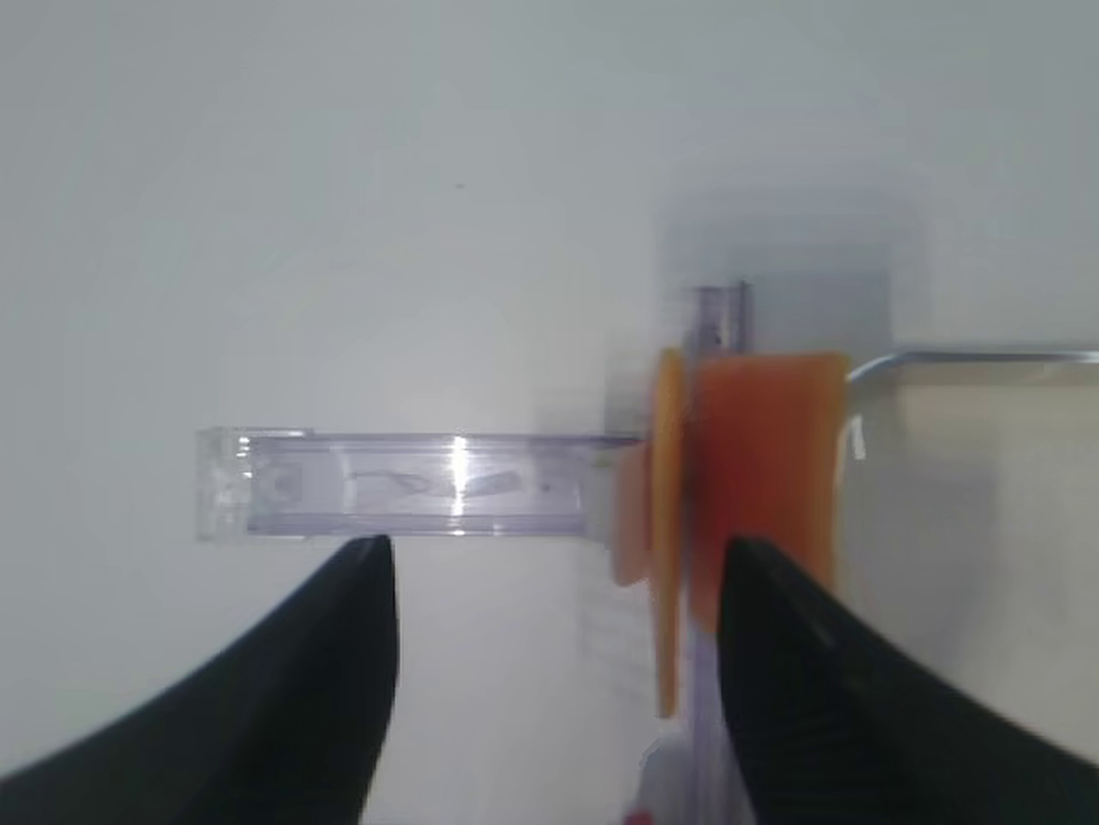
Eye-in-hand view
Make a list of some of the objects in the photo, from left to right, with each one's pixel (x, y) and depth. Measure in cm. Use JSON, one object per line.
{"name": "clear plastic tray", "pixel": [304, 483], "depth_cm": 29.7}
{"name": "purple translucent plastic strip", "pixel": [723, 313], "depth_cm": 27.9}
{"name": "clear plastic tray", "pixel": [969, 513], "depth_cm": 27.7}

